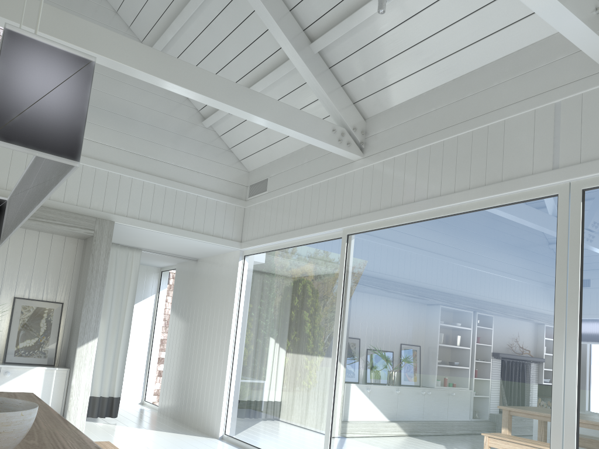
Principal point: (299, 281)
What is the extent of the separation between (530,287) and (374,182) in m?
1.89

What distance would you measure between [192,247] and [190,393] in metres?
2.11

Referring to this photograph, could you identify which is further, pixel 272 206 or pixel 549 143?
pixel 272 206

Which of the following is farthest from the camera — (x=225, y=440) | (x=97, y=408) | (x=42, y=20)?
(x=97, y=408)

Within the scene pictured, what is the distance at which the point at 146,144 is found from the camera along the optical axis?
6082 millimetres

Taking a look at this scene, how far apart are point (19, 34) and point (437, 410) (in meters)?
3.48

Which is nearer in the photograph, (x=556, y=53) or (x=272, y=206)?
(x=556, y=53)

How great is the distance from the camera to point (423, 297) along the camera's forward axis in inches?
162

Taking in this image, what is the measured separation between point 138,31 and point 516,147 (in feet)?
15.1

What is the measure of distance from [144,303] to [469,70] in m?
6.81

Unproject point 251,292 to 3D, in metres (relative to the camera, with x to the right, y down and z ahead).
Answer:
(-0.60, 0.14, 6.47)

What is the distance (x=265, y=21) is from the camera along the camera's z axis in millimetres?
4496

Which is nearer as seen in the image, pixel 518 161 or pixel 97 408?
pixel 518 161

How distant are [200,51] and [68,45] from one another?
240 centimetres

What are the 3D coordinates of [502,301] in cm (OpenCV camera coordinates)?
(139, 14, 353)

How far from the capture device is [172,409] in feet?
25.4

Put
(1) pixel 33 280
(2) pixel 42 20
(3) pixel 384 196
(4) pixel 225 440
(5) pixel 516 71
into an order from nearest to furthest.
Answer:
(2) pixel 42 20, (5) pixel 516 71, (3) pixel 384 196, (1) pixel 33 280, (4) pixel 225 440

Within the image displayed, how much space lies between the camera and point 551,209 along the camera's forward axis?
3346 mm

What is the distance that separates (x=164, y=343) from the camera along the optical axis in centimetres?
963

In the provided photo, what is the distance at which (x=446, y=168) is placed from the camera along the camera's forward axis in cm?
409

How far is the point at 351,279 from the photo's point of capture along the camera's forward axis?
4.87m

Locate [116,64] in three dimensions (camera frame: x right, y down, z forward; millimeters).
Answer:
(-1300, -1540, 3667)

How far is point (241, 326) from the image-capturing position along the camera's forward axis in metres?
6.54
